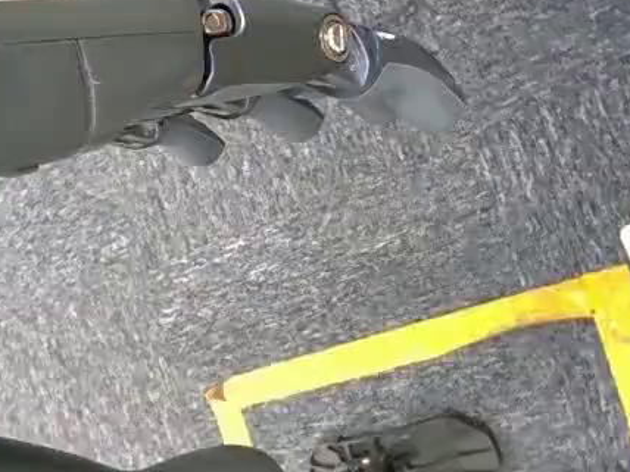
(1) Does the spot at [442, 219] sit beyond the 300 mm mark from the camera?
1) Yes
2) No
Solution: 1
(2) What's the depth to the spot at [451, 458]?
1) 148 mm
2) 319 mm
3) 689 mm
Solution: 3
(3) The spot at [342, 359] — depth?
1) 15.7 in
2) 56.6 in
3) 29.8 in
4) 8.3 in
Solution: 3
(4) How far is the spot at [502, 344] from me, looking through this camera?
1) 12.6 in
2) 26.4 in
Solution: 2
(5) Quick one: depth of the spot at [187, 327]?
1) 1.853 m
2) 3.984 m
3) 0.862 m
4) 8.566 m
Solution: 3
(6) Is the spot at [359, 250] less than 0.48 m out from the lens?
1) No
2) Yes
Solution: 1
